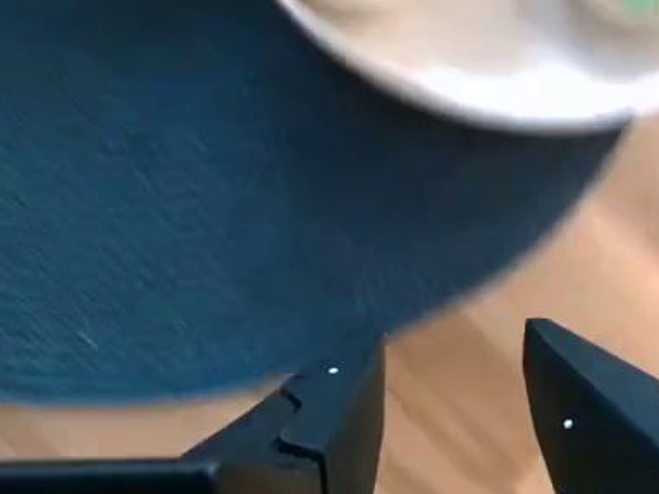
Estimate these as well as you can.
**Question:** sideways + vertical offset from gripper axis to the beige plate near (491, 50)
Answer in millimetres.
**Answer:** Right 17 millimetres, up 51 millimetres

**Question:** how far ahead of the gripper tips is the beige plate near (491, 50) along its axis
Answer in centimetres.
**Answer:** Approximately 10.1 centimetres

